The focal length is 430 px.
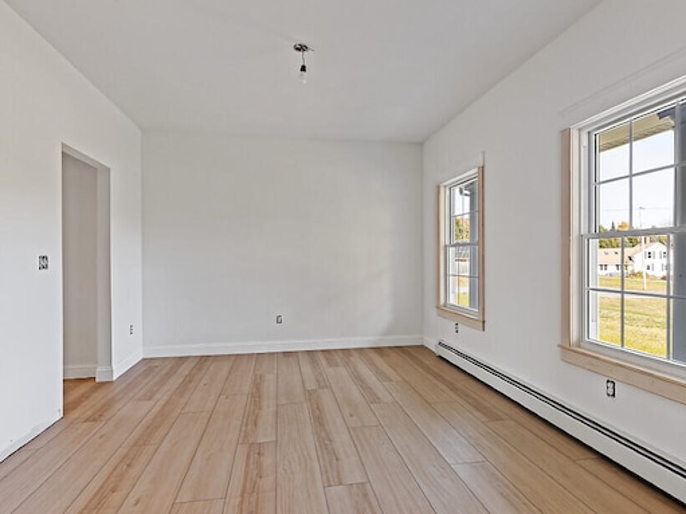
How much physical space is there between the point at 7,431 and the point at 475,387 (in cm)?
342

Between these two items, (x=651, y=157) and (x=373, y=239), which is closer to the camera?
(x=651, y=157)

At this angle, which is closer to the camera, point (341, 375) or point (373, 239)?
point (341, 375)

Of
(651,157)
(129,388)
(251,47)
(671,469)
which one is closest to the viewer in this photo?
(671,469)

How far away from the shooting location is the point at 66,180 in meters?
4.25

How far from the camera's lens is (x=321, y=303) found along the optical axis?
5502 millimetres

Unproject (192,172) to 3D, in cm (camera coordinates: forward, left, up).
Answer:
(525, 182, 102)

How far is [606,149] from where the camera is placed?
270 cm

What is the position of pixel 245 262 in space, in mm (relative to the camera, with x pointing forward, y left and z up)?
(5355, 1215, -68)

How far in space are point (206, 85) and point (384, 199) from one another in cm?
268

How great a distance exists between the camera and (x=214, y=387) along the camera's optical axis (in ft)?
13.0

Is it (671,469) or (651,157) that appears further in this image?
(651,157)

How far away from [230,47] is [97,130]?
1653mm

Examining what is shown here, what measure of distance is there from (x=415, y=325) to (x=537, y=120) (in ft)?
10.7

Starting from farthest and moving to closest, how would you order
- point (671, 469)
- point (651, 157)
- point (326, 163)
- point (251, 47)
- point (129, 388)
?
point (326, 163) > point (129, 388) > point (251, 47) > point (651, 157) > point (671, 469)

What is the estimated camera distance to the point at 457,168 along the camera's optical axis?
4621 mm

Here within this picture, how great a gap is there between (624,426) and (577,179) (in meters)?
1.53

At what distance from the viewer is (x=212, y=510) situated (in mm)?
1996

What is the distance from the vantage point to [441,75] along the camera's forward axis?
3.59 meters

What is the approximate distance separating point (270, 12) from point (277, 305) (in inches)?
137

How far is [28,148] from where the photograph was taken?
9.27 feet

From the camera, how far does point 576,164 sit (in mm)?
2789

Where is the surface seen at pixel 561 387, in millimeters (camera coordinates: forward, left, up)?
(2867, -1495, -889)
